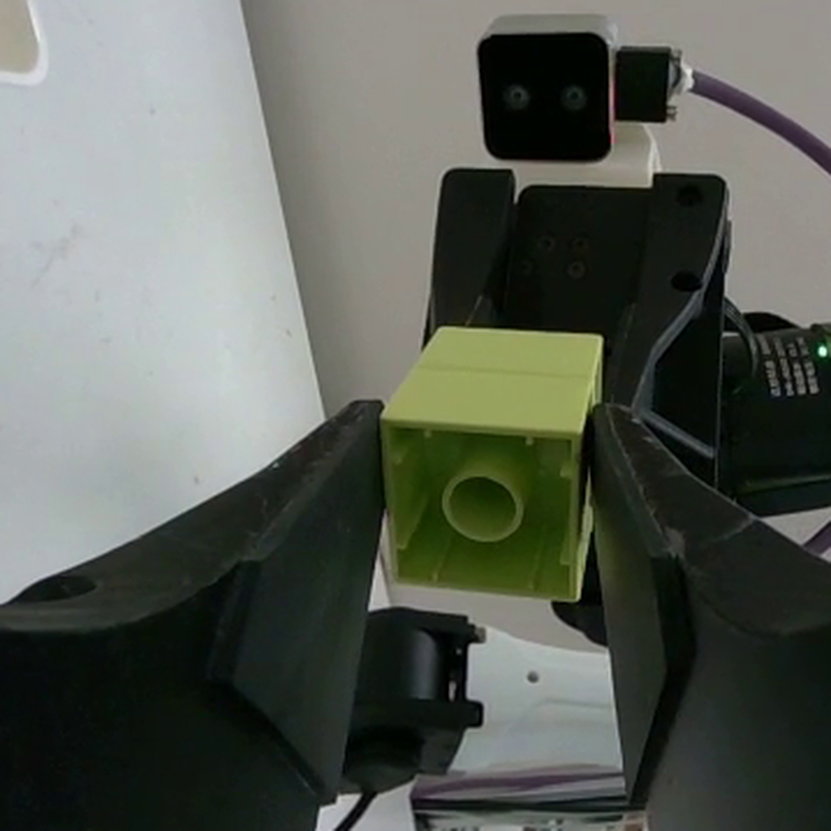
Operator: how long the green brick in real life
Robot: Roughly 0.045 m
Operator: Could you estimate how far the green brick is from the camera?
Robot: Roughly 0.135 m
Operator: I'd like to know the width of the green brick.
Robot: Roughly 0.030 m
